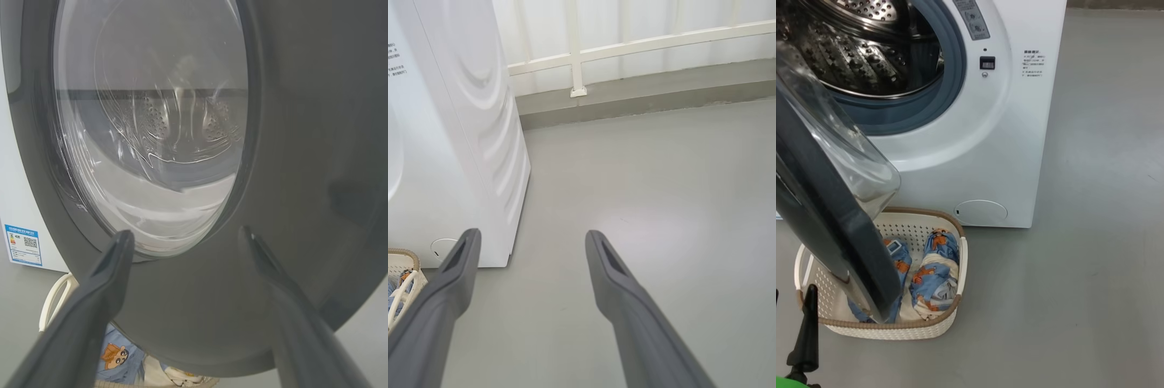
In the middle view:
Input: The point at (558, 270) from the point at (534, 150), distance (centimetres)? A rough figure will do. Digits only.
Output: 55
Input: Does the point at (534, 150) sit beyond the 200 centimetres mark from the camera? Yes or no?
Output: No
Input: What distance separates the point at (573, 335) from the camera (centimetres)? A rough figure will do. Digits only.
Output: 49
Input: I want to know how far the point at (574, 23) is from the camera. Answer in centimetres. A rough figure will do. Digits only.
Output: 102
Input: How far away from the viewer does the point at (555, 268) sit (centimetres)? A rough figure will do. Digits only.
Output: 60
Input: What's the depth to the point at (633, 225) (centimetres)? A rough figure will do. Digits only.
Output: 69
